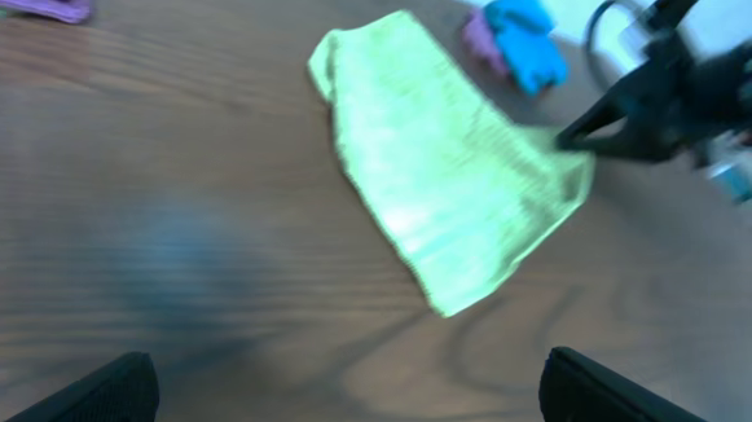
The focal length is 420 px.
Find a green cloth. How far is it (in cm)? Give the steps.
Location: (469, 187)
Endpoints: (321, 42), (529, 251)
Size in the image = sqrt((529 - 321)**2 + (251 - 42)**2) = 295 px
Actual size ~ 28.0 cm
Distance = focal length * actual size / size in the image = 420 * 28.0 / 295 = 39.9 cm
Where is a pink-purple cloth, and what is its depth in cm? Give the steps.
Location: (476, 34)
Endpoints: (469, 17), (494, 71)
Size in the image = sqrt((494 - 469)**2 + (71 - 17)**2) = 60 px
Actual size ~ 9.2 cm
Distance = focal length * actual size / size in the image = 420 * 9.2 / 60 = 64.4 cm
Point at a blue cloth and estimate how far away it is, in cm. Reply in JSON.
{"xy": [520, 21], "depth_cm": 60.9}
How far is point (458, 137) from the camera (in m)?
0.43
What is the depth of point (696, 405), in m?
0.39
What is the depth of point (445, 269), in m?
0.33
